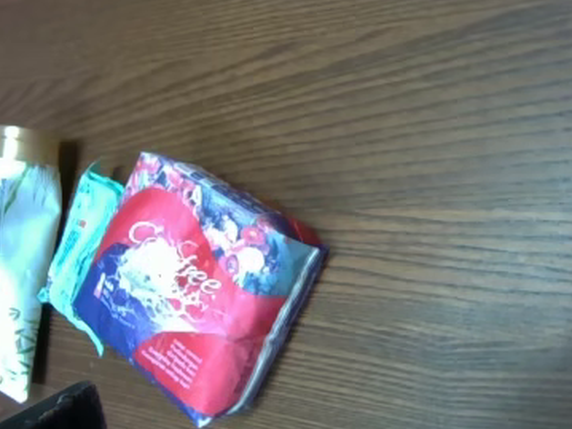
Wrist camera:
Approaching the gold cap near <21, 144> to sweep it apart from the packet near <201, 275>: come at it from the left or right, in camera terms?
right
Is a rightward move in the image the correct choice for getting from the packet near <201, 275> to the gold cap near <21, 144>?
no
